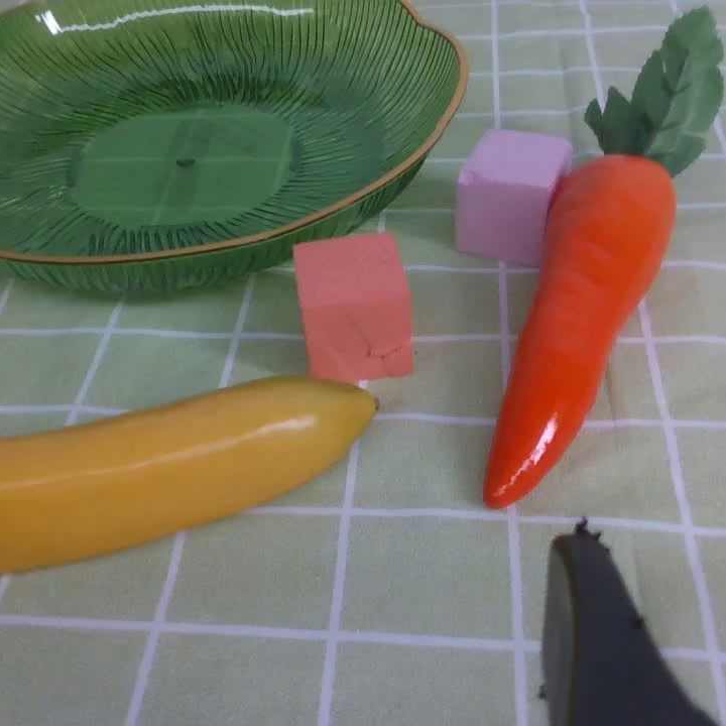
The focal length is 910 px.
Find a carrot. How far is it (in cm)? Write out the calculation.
Pixel: (612, 213)
Edge pixels: (545, 238), (654, 278)
Apparent size = √((654 − 545)² + (278 − 238)²) = 116 px
Actual size ≈ 3.8 cm
Distance from the camera = focal length × actual size ÷ apparent size = 910 × 3.8 ÷ 116 = 29.8 cm
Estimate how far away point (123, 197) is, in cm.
40.7
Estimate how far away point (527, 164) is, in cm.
33.8
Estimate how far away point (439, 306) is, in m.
0.339
